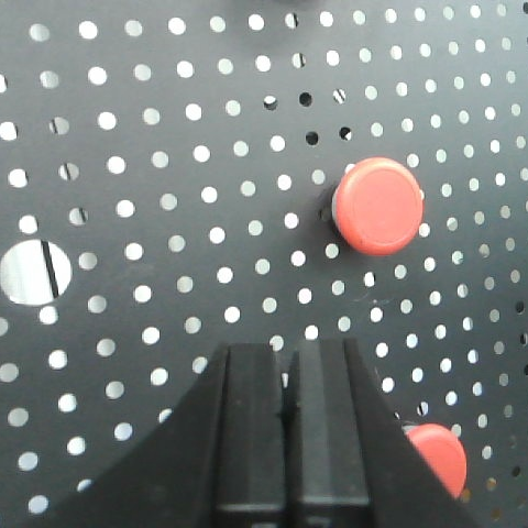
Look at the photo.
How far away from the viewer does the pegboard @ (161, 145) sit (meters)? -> The camera is 0.203 meters from the pegboard @ (161, 145).
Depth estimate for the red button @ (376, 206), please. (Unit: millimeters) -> I'd say 215 millimeters.
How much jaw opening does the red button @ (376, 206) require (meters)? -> Close to 0.038 meters.
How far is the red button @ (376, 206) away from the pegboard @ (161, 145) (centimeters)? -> Straight line: 8.6 centimeters.
